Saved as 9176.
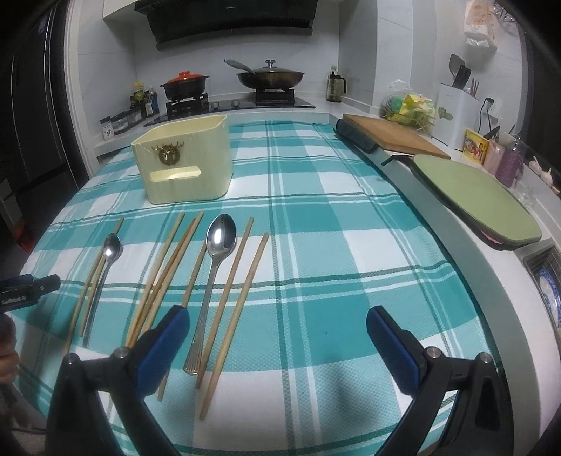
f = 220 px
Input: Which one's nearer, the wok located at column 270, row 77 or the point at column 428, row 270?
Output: point at column 428, row 270
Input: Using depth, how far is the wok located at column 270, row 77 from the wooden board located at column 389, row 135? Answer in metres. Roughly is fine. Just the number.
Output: 0.61
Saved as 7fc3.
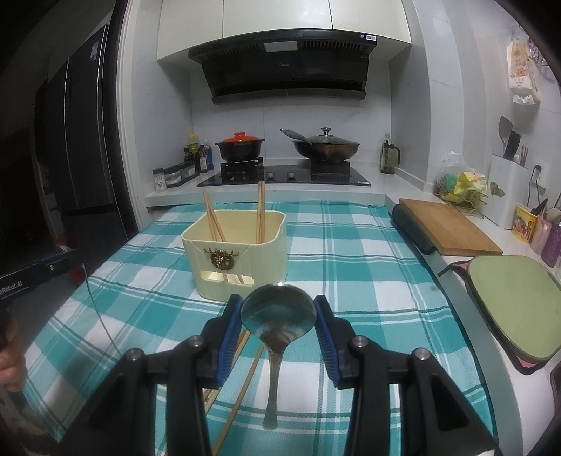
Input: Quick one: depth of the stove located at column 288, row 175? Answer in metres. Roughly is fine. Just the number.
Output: 0.88
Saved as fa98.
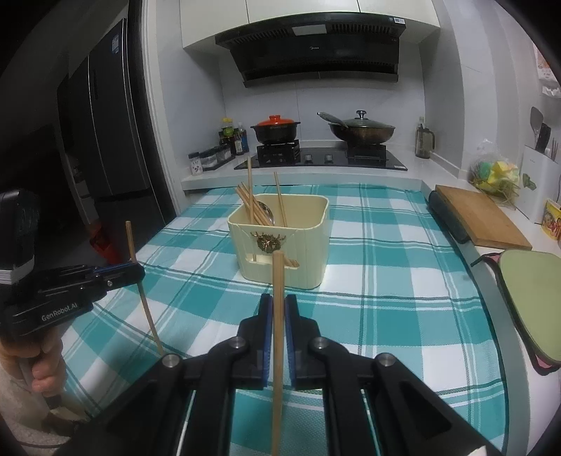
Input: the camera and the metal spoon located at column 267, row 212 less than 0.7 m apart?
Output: yes
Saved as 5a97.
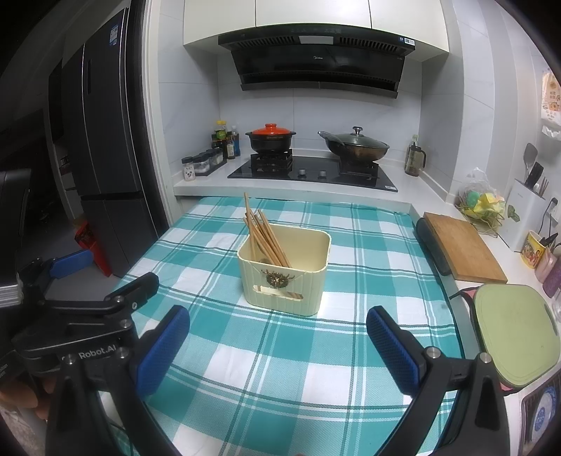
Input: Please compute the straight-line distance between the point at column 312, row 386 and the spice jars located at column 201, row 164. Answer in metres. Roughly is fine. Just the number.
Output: 0.99
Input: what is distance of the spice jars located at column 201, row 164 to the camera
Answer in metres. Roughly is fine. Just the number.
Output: 0.95
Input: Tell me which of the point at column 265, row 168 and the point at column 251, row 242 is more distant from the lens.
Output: point at column 265, row 168
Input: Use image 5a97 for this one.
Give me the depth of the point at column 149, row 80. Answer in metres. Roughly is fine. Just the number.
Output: 0.56
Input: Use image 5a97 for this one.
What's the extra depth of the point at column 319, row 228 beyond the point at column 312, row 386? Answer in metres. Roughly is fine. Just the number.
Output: 0.37
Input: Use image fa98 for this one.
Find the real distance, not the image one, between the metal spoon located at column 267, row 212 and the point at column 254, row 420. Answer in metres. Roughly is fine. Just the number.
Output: 0.37
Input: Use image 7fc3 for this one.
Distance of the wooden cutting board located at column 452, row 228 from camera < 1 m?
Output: yes
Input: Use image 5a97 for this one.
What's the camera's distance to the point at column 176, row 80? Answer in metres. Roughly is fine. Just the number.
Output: 0.71
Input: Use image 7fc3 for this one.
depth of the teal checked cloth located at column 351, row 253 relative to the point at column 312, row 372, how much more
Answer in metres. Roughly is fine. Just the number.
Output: 0.24
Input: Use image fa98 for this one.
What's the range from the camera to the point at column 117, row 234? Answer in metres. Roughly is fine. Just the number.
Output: 1.29
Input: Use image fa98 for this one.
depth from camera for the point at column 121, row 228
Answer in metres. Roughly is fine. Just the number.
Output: 1.22
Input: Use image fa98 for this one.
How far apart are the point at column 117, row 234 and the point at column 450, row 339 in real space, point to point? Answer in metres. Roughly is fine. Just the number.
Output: 1.83
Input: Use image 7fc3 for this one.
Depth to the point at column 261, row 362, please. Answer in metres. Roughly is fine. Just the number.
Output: 0.26
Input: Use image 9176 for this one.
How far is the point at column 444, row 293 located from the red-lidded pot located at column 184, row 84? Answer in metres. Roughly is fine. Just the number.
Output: 1.14
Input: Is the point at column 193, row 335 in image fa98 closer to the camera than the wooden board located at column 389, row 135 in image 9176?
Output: yes
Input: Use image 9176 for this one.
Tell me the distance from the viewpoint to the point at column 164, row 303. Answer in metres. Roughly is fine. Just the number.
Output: 0.21
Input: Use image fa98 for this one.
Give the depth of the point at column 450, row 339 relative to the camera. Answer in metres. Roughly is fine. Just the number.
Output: 0.23
